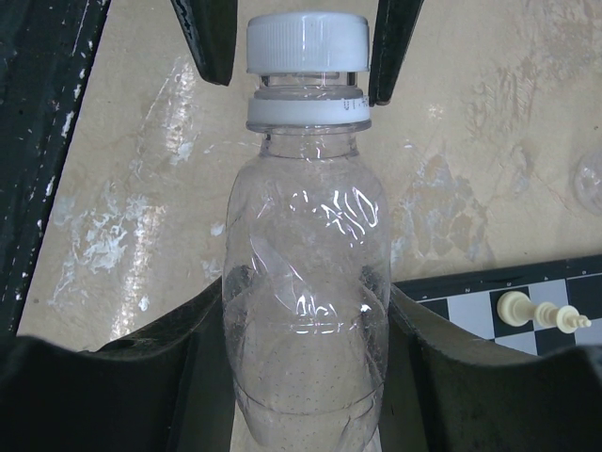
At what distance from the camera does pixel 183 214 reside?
259 millimetres

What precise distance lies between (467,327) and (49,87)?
0.34 metres

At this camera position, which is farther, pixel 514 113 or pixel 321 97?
pixel 514 113

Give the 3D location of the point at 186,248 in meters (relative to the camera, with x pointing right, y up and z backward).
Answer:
(-0.085, -0.011, -0.258)

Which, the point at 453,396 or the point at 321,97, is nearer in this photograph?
the point at 453,396

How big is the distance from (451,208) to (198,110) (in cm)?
21.0

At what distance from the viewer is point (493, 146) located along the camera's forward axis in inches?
12.26

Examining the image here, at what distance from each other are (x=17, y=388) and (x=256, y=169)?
0.07 metres

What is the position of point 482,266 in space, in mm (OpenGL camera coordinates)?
(142, -29, -302)

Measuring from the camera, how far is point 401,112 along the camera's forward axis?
296 millimetres

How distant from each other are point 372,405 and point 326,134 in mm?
73

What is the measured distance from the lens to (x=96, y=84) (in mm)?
252

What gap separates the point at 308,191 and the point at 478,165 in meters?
0.27

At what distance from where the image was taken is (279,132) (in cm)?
8.6

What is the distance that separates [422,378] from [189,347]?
4.6 cm

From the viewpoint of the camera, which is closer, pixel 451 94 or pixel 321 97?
pixel 321 97

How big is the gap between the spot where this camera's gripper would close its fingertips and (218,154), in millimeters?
151

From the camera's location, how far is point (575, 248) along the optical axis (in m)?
0.32

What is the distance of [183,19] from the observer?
9.0 cm

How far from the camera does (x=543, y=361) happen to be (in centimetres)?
3.8

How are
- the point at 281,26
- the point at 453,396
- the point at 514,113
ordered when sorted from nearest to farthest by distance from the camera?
the point at 453,396 < the point at 281,26 < the point at 514,113

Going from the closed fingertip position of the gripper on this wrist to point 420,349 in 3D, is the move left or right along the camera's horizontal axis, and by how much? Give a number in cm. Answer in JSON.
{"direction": "right", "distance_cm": 2.3}

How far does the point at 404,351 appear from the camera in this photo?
0.08 m

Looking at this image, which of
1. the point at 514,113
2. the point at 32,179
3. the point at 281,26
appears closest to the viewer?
the point at 281,26

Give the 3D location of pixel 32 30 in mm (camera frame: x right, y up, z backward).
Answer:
(-183, 133, -243)

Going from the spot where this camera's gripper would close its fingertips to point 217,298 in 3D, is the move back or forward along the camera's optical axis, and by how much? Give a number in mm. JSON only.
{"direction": "back", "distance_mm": 42}

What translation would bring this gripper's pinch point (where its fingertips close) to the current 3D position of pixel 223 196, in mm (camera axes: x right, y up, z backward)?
(-59, 43, -115)
